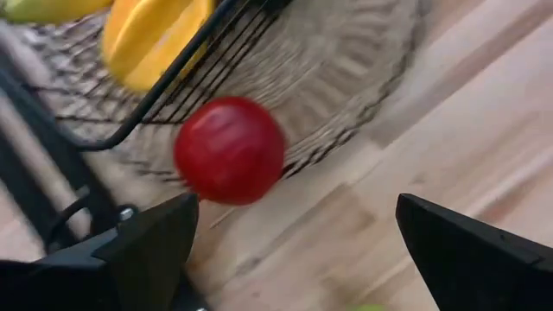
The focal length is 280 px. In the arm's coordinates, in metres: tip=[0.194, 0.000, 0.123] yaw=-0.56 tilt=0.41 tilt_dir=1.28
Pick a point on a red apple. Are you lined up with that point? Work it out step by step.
Red apple: pixel (230, 149)
Going straight down, the gripper lands at: (308, 187)
Gap right in the image ~ -0.049 m
Gap up in the image ~ 0.028 m
Image right, in the arm's axes = (cos(yaw), sin(yaw)) = (cos(-0.56), sin(-0.56)) = (0.847, -0.531)
Image up, in the arm's axes = (-sin(yaw), cos(yaw)) = (0.531, 0.847)
Move = gap right * image right + gap up * image up = -0.049 * (0.847, -0.531) + 0.028 * (0.531, 0.847) = (-0.027, 0.050) m
Target = tip + move = (0.194, 0.000) + (-0.027, 0.050) = (0.167, 0.050) m
Distance to move = sqrt((-0.027)**2 + 0.050**2) = 0.057 m
Lined up (within 0.02 m)? 0.057 >= 0.02, so no
